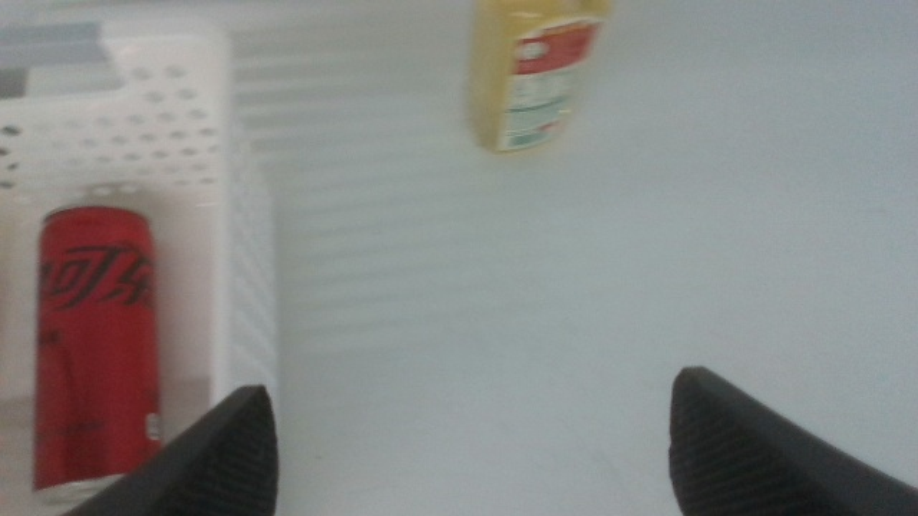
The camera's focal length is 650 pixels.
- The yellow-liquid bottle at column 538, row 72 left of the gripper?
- No
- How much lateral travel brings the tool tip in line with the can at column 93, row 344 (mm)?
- Approximately 174 mm to the left.
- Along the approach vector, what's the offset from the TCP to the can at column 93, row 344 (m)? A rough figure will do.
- 0.17 m in the pointing direction.
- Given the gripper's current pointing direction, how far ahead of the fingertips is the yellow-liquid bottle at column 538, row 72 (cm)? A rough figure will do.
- Something like 26 cm.
